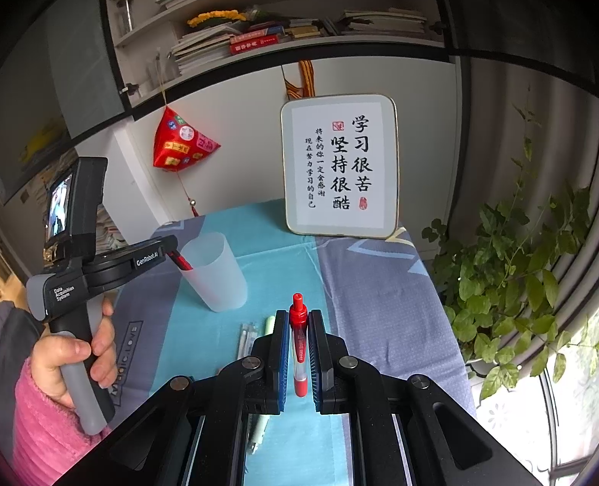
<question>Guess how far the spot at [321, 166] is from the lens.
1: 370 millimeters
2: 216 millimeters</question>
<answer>1</answer>
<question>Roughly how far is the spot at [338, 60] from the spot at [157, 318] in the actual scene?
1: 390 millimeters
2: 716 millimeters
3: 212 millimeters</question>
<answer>2</answer>
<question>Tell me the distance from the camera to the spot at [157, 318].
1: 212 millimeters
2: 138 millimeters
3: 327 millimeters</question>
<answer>3</answer>
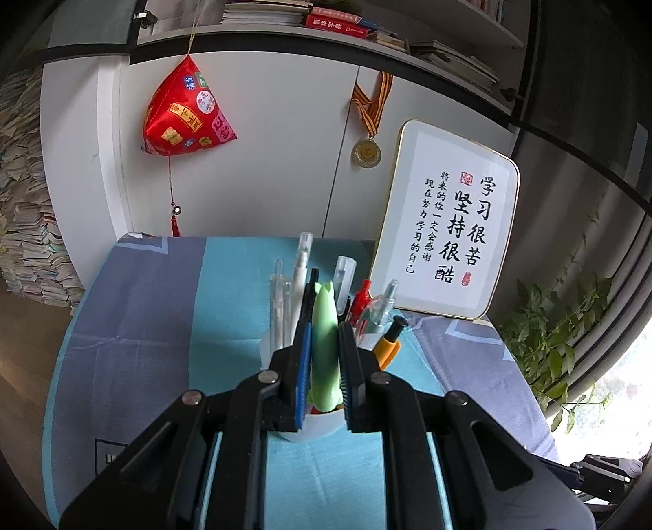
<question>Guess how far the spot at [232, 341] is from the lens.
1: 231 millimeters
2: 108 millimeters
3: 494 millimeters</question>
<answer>1</answer>
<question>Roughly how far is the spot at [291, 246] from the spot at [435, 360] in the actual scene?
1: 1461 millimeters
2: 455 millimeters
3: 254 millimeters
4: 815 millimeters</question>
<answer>3</answer>
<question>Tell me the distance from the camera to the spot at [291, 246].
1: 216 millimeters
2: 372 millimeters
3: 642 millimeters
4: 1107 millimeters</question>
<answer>2</answer>
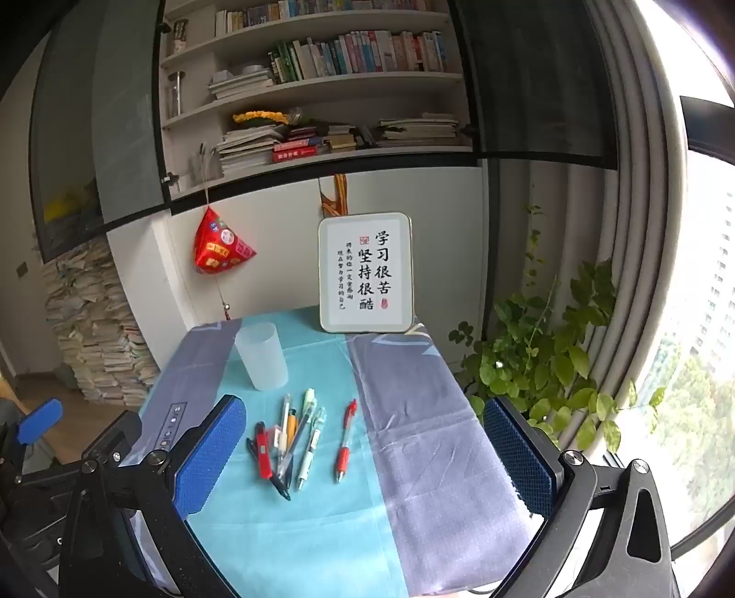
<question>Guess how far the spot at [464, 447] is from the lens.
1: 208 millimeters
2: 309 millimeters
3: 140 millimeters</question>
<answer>2</answer>
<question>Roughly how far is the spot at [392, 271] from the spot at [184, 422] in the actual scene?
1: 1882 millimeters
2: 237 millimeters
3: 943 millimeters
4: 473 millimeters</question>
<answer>4</answer>
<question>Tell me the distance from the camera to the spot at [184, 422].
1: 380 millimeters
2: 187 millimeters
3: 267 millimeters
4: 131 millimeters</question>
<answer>1</answer>
